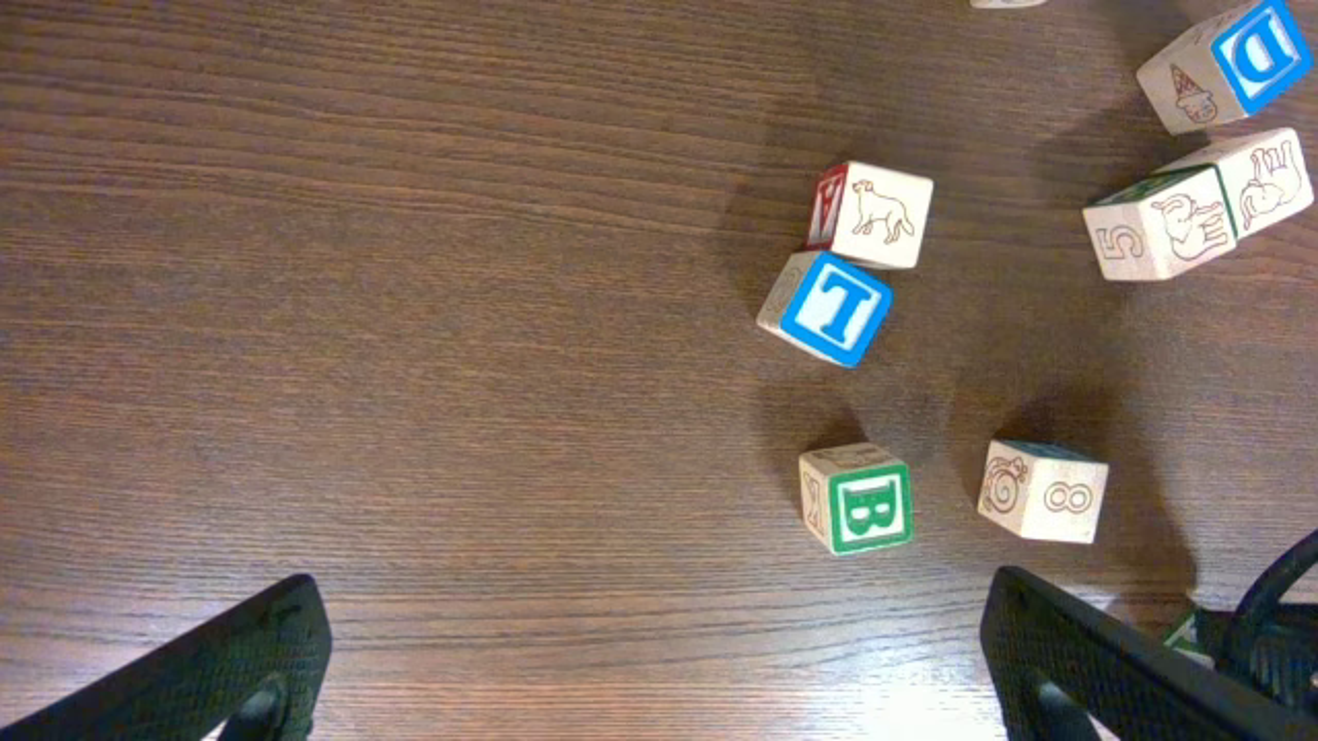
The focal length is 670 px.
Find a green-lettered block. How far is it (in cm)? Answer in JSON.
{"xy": [857, 513], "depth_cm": 23.4}
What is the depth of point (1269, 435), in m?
0.284
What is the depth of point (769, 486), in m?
0.261
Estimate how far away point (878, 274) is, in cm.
25.5
